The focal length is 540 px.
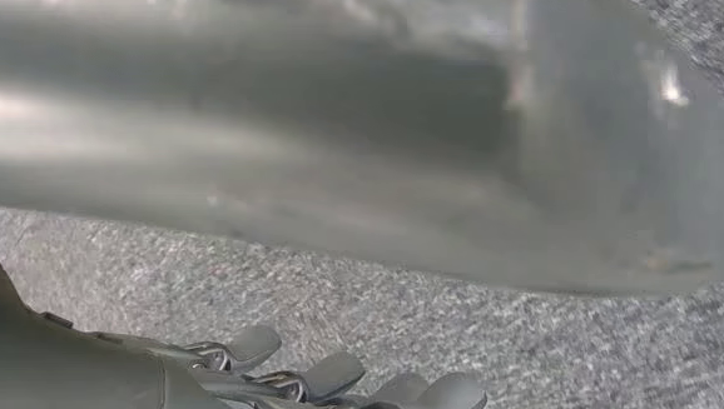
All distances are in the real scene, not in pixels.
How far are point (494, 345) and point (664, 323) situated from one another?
20.4 cm

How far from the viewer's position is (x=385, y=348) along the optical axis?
0.802 metres

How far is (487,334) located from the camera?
727 millimetres

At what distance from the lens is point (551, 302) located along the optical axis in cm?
68.3

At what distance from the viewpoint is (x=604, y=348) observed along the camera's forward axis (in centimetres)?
66.0

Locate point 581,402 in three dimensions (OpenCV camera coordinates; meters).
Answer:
(0.279, 0.252, 0.678)

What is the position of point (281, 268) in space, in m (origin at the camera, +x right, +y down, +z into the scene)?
(-0.134, 0.106, 0.880)

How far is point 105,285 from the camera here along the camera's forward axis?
1.103 m

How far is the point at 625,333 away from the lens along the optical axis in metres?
0.648

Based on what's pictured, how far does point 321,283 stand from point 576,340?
377 mm

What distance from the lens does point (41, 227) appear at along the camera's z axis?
1188 mm

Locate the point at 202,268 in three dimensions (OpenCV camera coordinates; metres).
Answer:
(-0.292, 0.117, 0.965)

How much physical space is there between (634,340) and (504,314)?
0.505ft

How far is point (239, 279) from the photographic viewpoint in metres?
0.925

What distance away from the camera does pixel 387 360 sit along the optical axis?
31.62 inches

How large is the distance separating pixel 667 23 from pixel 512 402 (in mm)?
489

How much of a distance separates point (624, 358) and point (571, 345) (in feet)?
0.196
